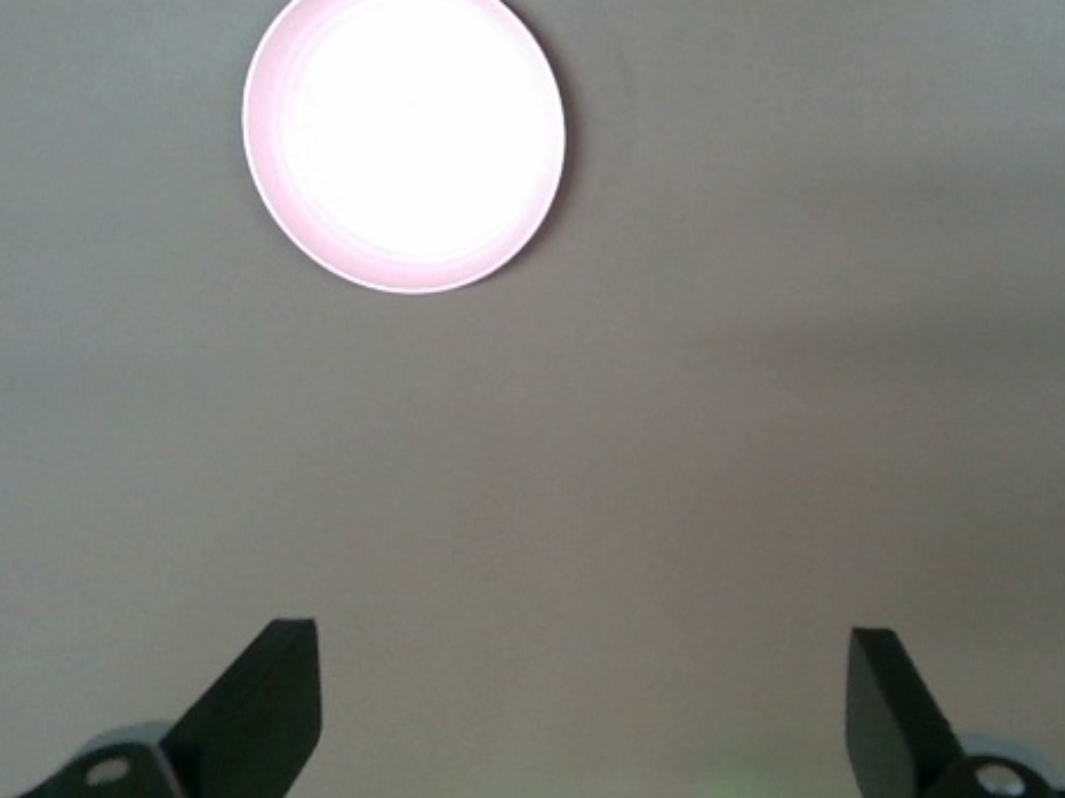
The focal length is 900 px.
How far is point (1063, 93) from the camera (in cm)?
56.0
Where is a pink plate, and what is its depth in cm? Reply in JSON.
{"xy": [404, 126], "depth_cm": 56.2}
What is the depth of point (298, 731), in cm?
14.4
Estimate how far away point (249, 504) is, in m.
0.640
